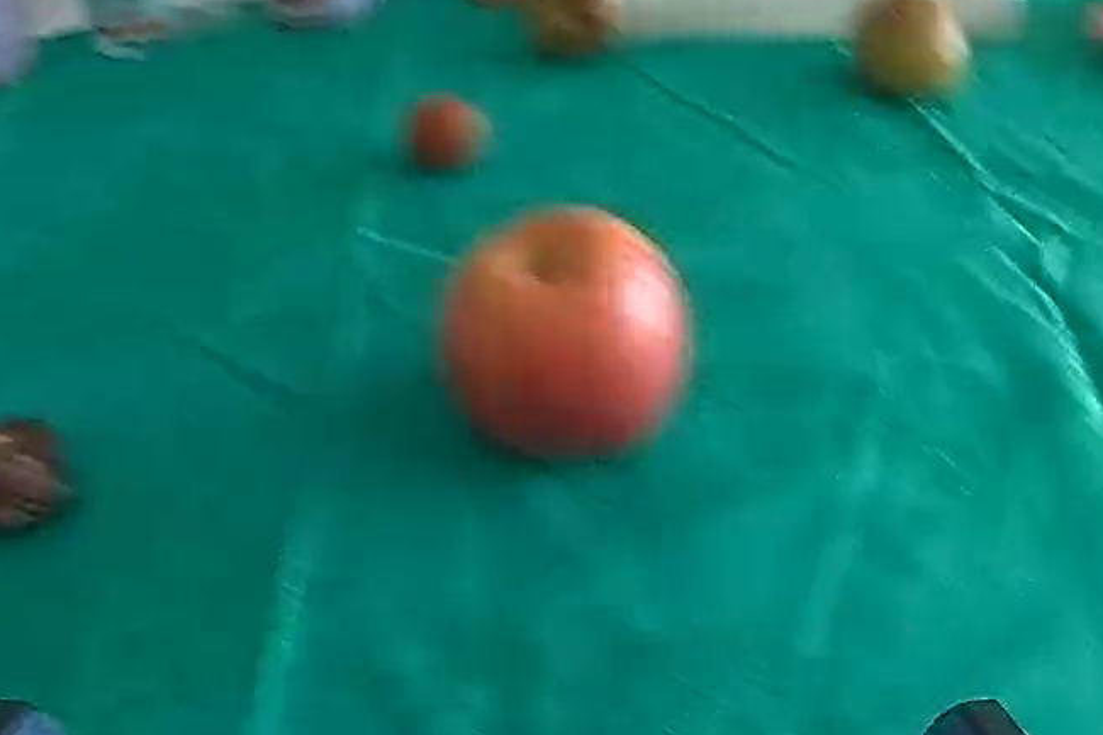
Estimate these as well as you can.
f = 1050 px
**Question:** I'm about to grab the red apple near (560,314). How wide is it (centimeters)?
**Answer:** It's about 6.4 cm across.

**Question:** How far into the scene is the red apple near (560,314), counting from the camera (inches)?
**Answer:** I'd estimate 10.0 in.

